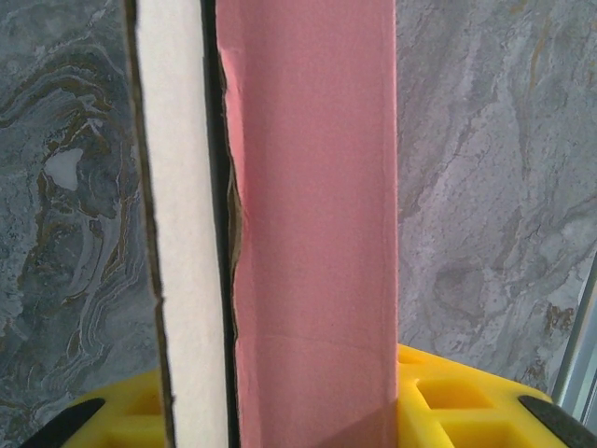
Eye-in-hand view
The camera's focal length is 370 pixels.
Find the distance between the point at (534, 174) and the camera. 0.198 m
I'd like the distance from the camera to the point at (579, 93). 0.194 m
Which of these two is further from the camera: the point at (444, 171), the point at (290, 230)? the point at (444, 171)
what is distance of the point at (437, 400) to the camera 0.070 m
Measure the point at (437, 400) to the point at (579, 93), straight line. 0.202 m
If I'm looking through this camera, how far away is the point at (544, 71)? 0.191 m
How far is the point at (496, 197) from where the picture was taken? 0.198 m
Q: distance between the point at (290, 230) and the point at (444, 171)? 0.162 m
